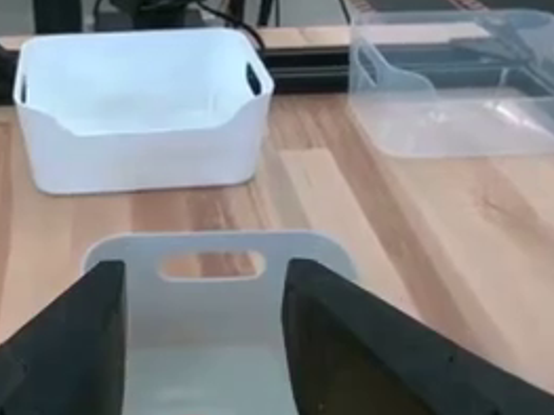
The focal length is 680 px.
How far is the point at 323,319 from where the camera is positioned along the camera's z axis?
0.089 metres

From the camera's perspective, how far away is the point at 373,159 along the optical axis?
0.602 m

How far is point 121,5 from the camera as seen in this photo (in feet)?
2.092

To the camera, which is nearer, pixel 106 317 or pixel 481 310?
pixel 106 317

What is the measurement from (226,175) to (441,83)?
0.294 meters

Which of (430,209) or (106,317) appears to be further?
(430,209)

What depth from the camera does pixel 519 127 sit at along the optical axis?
2.002 ft

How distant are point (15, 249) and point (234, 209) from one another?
165mm

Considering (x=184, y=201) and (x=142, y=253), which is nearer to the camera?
(x=142, y=253)

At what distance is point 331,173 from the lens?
0.577m

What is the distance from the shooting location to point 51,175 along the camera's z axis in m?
0.498

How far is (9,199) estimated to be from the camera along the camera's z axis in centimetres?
50.0

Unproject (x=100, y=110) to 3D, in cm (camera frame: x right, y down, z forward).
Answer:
(-15.9, -8.7, 59.6)

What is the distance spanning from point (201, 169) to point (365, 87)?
188 millimetres

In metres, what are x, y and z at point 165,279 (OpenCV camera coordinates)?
(-0.061, 0.039, 0.370)

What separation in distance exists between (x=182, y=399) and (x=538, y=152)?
0.402 meters

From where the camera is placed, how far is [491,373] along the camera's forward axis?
2.93 inches

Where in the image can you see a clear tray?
[487, 81]
